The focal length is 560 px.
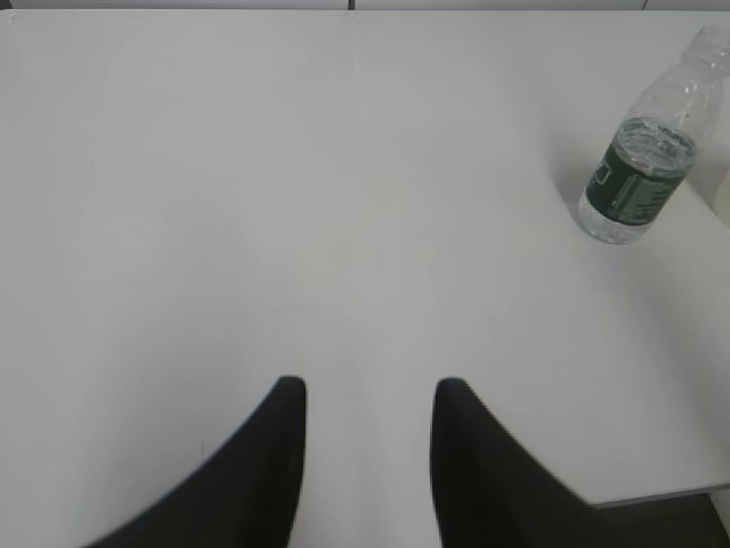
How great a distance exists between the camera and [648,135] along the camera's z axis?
0.396m

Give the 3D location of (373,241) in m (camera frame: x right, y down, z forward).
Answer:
(0.007, -0.011, 0.447)

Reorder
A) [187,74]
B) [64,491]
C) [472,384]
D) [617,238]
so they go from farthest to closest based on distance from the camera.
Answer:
[187,74] > [617,238] > [472,384] > [64,491]

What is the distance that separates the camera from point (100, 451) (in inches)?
12.99

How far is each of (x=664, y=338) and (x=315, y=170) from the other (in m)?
0.305

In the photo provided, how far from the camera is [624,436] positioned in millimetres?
358

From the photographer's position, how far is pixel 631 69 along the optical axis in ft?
2.089

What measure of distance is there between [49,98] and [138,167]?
0.441 ft

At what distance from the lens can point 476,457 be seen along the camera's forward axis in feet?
0.286

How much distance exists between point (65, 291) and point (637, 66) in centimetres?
61.9

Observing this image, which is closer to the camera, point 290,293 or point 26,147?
point 290,293

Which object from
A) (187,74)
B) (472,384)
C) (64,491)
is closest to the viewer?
(64,491)

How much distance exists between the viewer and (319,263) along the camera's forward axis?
430 millimetres

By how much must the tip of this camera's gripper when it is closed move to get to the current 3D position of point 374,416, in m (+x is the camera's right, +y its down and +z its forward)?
(0.004, 0.070, 0.234)

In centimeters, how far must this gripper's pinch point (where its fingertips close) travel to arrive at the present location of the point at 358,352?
26.4

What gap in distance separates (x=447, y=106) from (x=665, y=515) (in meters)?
0.395

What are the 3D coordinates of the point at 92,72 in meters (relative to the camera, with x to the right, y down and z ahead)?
(-0.270, -0.182, 0.562)

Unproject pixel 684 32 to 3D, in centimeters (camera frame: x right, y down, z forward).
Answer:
(39.5, -27.5, 69.9)

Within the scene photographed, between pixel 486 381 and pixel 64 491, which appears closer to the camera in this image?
pixel 64 491

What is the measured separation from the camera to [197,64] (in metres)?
0.585

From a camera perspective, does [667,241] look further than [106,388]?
Yes

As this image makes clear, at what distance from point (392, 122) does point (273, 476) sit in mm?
491

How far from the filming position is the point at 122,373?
0.361 meters

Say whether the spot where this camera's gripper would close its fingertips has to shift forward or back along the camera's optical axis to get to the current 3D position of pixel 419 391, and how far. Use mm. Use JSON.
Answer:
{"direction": "forward", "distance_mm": 248}

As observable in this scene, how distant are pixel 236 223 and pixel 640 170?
1.003ft

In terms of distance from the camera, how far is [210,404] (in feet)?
1.155

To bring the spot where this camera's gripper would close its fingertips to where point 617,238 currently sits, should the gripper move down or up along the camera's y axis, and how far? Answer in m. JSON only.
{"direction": "up", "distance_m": 0.046}
